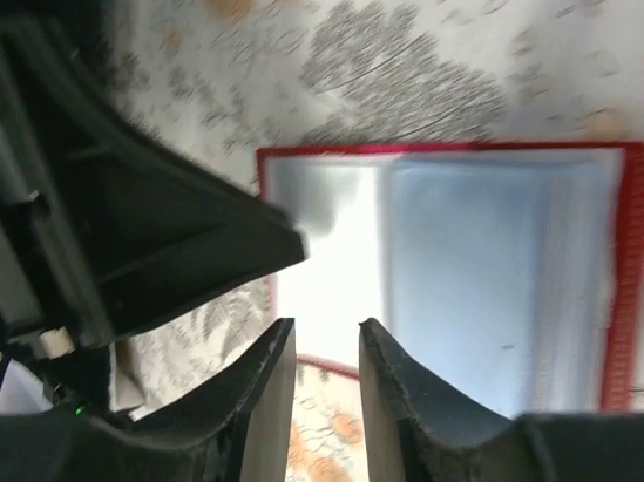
Measured from the fingertips, the red cover located at [636, 196] is 0.099 m away.
